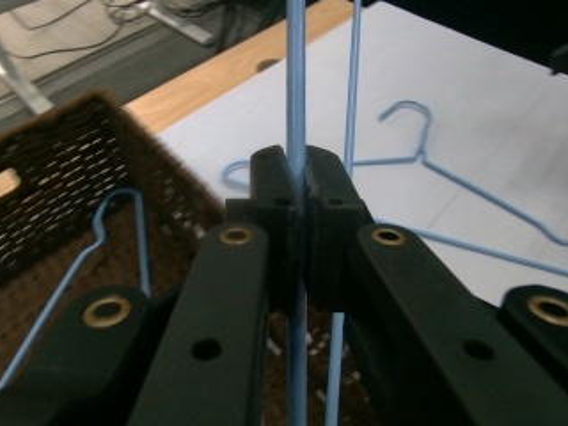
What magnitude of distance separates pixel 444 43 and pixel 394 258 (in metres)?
0.614

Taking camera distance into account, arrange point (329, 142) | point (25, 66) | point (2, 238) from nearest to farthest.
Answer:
1. point (2, 238)
2. point (329, 142)
3. point (25, 66)

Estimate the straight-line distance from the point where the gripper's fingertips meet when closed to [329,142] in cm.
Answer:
35.4

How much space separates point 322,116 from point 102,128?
0.258 meters

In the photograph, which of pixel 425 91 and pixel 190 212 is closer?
pixel 190 212

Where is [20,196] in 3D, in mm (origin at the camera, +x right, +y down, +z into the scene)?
(-217, -14, 304)

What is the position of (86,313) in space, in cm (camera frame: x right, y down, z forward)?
(-3.2, 1.6, 6.1)

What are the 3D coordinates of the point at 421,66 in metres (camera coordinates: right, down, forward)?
(0.192, -0.205, 0.549)

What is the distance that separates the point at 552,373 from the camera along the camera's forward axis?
0.187 ft

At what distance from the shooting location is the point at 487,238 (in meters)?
0.380

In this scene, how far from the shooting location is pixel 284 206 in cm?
8.6

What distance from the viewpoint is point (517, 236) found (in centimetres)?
38.2

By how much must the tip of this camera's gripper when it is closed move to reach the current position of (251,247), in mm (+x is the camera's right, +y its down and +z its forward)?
(-6, 11, -32)

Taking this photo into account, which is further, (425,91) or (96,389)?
(425,91)

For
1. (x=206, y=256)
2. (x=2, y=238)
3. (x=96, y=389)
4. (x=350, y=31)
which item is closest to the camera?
(x=96, y=389)

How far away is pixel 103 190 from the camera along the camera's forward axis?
1.209 feet

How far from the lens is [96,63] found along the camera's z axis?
162.9 centimetres

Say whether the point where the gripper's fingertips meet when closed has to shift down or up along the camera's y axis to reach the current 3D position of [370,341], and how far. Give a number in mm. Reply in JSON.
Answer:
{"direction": "down", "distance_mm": 30}

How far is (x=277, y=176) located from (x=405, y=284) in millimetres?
46

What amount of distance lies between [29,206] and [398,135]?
0.391 m

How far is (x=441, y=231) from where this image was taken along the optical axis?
382 millimetres

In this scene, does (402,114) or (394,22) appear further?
(394,22)

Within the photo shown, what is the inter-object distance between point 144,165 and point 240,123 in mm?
175

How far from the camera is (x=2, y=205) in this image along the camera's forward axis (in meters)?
0.298

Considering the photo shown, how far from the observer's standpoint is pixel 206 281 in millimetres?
66

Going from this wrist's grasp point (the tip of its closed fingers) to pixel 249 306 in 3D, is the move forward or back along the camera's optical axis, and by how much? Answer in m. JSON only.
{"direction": "back", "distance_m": 0.047}

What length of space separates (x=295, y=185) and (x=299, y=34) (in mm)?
41
